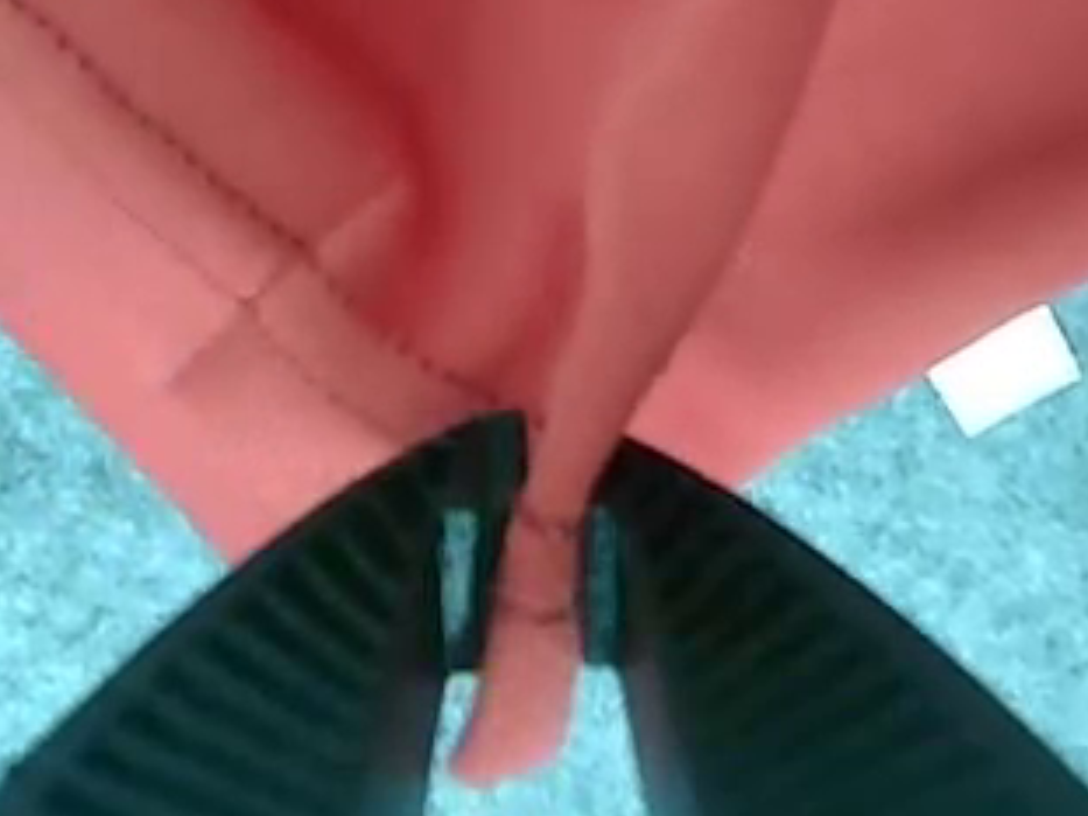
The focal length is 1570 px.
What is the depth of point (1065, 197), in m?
0.153
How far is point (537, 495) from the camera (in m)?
0.124
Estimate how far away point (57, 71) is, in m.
0.139
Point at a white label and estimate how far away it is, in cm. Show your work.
Pixel: (1009, 369)
Opposite edges: (943, 406), (1069, 338)
Size in pixels = √((1069 - 943)² + (406 - 338)²) = 143 px
Actual size ≈ 1.6 cm
Depth = focal length × actual size / size in pixels = 1570 × 1.6 / 143 = 17.6 cm
